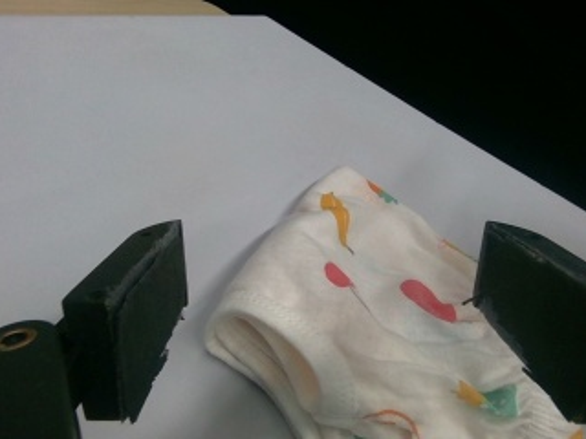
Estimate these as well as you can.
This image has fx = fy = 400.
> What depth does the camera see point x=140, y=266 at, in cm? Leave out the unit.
7.4
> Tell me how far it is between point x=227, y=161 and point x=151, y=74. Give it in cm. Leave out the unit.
10.5
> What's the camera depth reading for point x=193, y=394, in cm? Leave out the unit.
13.5
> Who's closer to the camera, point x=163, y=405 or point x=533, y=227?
point x=163, y=405
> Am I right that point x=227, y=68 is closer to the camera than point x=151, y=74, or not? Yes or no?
No
